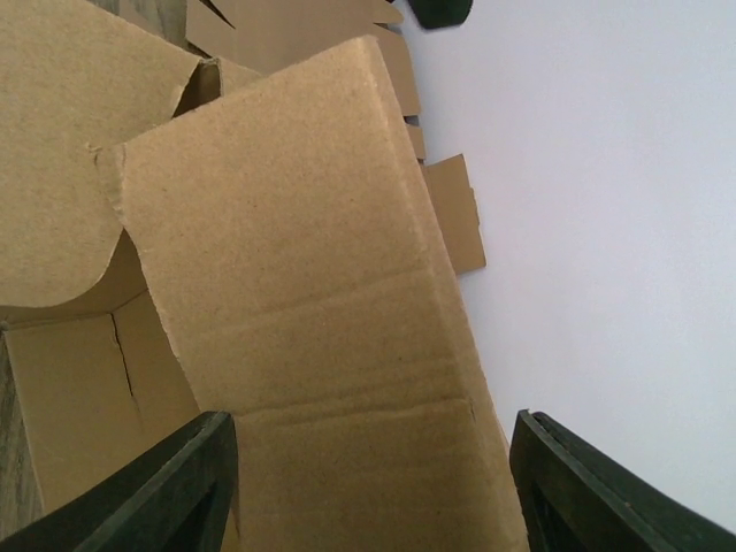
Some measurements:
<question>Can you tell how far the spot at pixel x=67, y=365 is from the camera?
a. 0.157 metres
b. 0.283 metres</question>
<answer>b</answer>
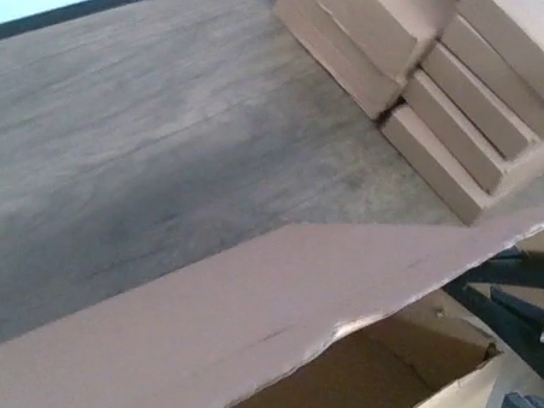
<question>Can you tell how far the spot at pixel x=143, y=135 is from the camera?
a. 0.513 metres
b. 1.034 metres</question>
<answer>a</answer>
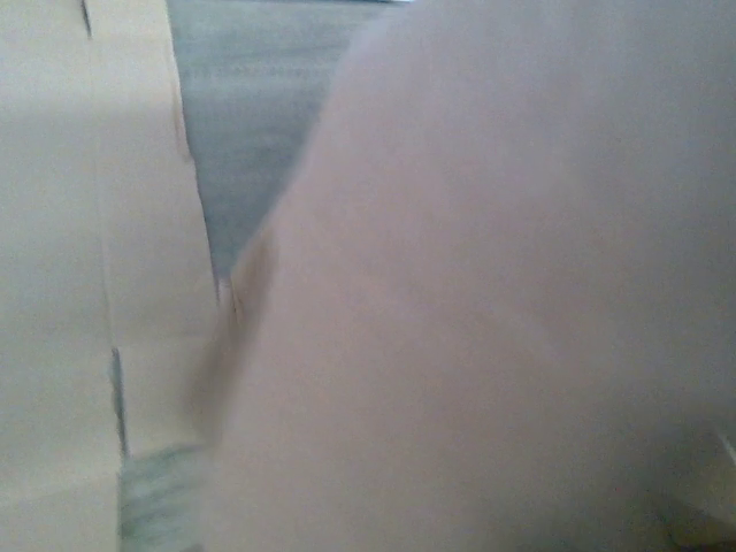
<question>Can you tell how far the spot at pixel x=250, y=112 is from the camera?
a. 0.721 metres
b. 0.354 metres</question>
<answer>b</answer>
